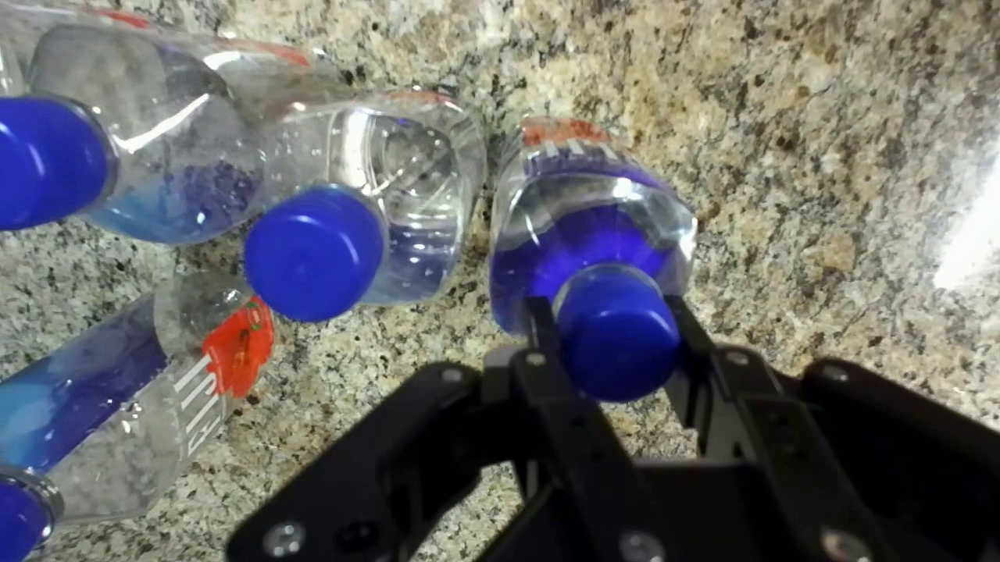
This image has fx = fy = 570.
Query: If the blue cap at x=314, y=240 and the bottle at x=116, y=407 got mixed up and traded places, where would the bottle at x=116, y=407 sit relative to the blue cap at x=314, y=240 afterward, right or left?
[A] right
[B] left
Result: A
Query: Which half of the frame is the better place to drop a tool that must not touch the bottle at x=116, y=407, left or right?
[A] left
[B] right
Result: B
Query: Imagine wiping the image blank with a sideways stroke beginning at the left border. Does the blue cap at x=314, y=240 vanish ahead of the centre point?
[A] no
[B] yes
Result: B
